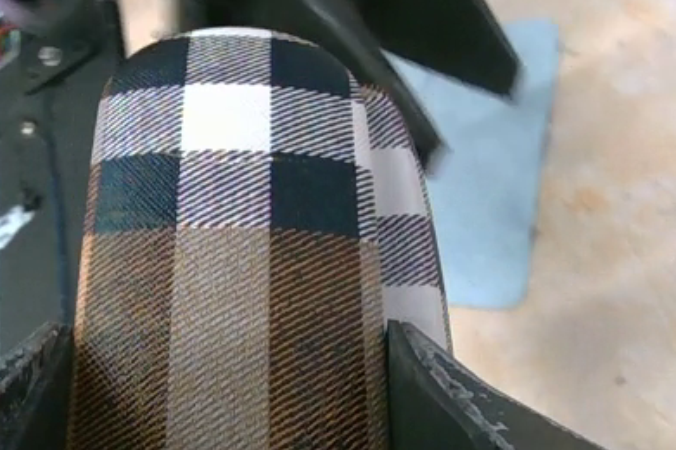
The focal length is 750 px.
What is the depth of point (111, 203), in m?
0.15
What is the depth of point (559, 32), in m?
0.34
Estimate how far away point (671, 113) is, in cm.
29.8
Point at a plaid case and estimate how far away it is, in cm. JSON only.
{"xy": [261, 244], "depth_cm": 13.7}
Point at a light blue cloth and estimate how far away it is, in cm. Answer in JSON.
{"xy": [495, 128], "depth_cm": 33.6}
